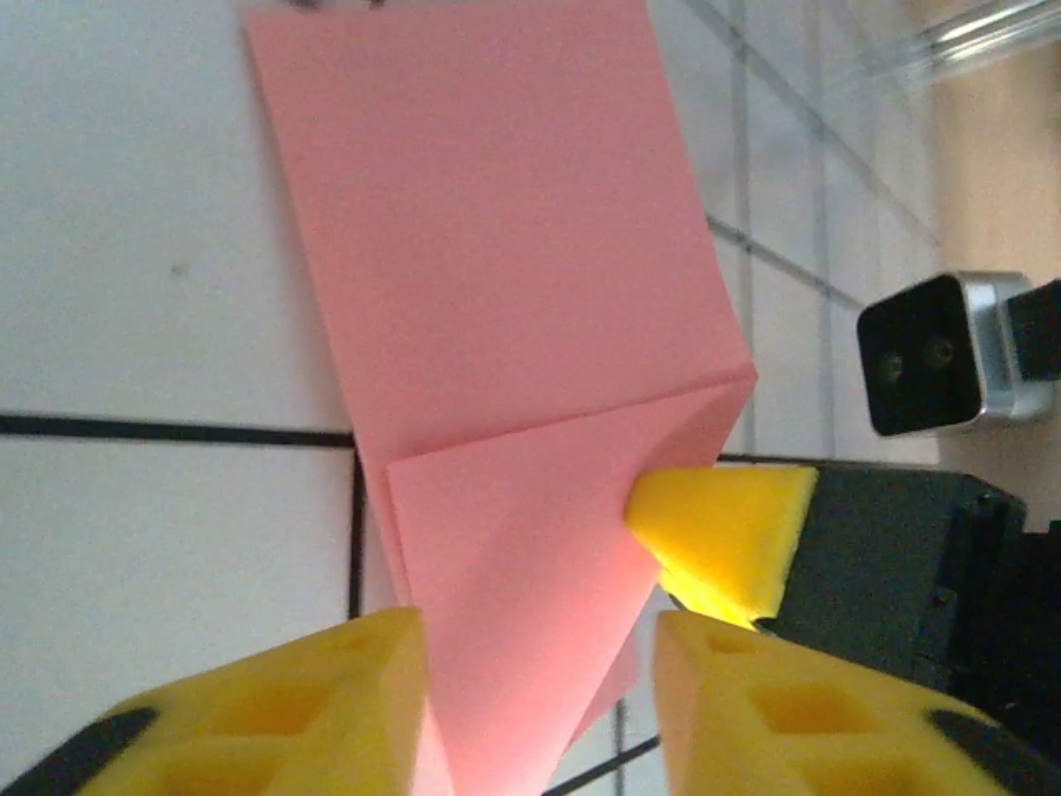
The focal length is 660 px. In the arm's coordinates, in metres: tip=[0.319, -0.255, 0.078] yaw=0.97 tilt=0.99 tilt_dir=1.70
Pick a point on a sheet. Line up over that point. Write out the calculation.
Sheet: at (498, 282)
Where the gripper would land: (298, 591)
Error right in the image ≈ 0.039 m
Error up in the image ≈ 0.073 m
Image right, in the arm's axes = (cos(yaw), sin(yaw)) = (cos(0.97), sin(0.97)) = (0.565, 0.825)
Image up, in the arm's axes = (-sin(yaw), cos(yaw)) = (-0.825, 0.565)
Move = error right × image right + error up × image up = 0.039 × (0.565, 0.825) + 0.073 × (-0.825, 0.565) = (-0.038, 0.073) m
Target = tip + move = (0.319, -0.255) + (-0.038, 0.073) = (0.281, -0.182) m
Length of the move = √((-0.038)² + 0.073²) = 0.082 m
Lined up before the move (within 0.02 m)? 0.082 ≥ 0.02, so no
